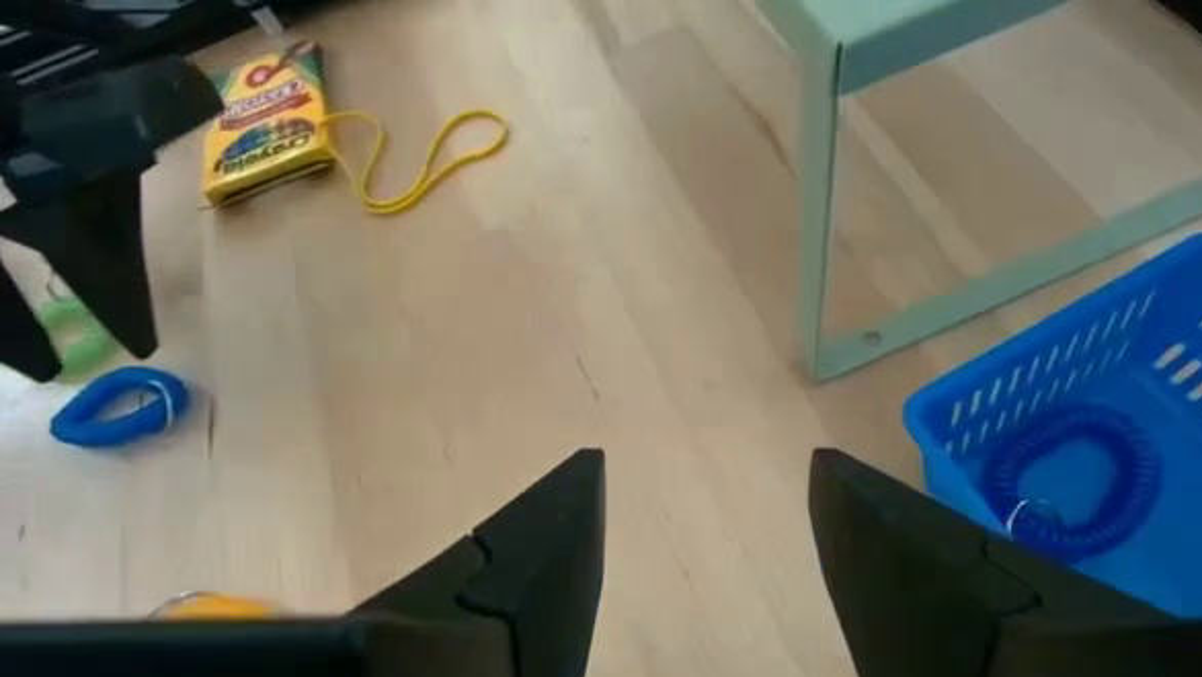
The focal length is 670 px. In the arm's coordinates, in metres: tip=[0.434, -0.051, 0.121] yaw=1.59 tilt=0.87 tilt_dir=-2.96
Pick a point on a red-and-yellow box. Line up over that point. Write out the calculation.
Red-and-yellow box: pixel (267, 140)
Going straight down, the gripper lands at: (761, 604)
Gap right in the picture ≈ -0.247 m
Gap up in the picture ≈ 0.244 m
Picture right, in the arm's axes = (cos(yaw), sin(yaw)) = (cos(1.59), sin(1.59)) = (-0.019, 1.000)
Picture up, in the arm's axes = (-sin(yaw), cos(yaw)) = (-1.000, -0.019)
Move = gap right × picture right + gap up × picture up = -0.247 × (-0.019, 1.000) + 0.244 × (-1.000, -0.019) = (-0.239, -0.252) m
Target = tip + move = (0.434, -0.051) + (-0.239, -0.252) = (0.195, -0.303) m
Distance to move = √((-0.239)² + (-0.252)²) = 0.347 m
Lined up already (within 0.02 m)? 0.347 ≥ 0.02, so no
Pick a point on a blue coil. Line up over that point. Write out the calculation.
Blue coil: pixel (1082, 421)
Going straight down, the gripper lands at: (761, 604)
Gap right in the picture ≈ 0.114 m
Gap up in the picture ≈ 0.056 m
Picture right, in the arm's axes = (cos(yaw), sin(yaw)) = (cos(1.59), sin(1.59)) = (-0.019, 1.000)
Picture up, in the arm's axes = (-sin(yaw), cos(yaw)) = (-1.000, -0.019)
Move = gap right × picture right + gap up × picture up = 0.114 × (-0.019, 1.000) + 0.056 × (-1.000, -0.019) = (-0.058, 0.113) m
Target = tip + move = (0.434, -0.051) + (-0.058, 0.113) = (0.376, 0.062) m
Distance to move = √((-0.058)² + 0.113²) = 0.127 m
Lined up already (within 0.02 m)? 0.127 ≥ 0.02, so no
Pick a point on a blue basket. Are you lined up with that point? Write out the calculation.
Blue basket: pixel (1178, 347)
Going straight down, the gripper lands at: (761, 604)
Gap right in the picture ≈ 0.143 m
Gap up in the picture ≈ 0.073 m
Picture right, in the arm's axes = (cos(yaw), sin(yaw)) = (cos(1.59), sin(1.59)) = (-0.019, 1.000)
Picture up, in the arm's axes = (-sin(yaw), cos(yaw)) = (-1.000, -0.019)
Move = gap right × picture right + gap up × picture up = 0.143 × (-0.019, 1.000) + 0.073 × (-1.000, -0.019) = (-0.076, 0.142) m
Target = tip + move = (0.434, -0.051) + (-0.076, 0.142) = (0.358, 0.091) m
Distance to move = √((-0.076)² + 0.142²) = 0.161 m
Lined up (within 0.02 m)? 0.161 ≥ 0.02, so no
